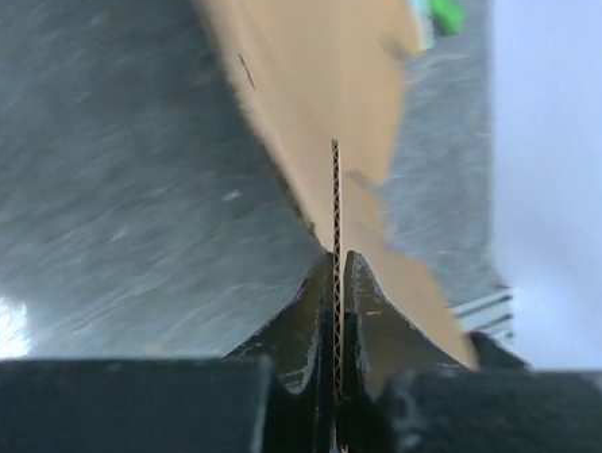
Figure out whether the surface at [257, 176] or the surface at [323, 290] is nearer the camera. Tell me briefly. That would be the surface at [323, 290].
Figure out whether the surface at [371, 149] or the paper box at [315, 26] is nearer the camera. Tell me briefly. That would be the paper box at [315, 26].
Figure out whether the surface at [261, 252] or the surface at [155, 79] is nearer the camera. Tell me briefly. That would be the surface at [155, 79].
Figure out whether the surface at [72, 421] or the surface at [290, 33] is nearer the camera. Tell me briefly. That would be the surface at [72, 421].
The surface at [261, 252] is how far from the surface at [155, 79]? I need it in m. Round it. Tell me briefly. I get 0.17 m.
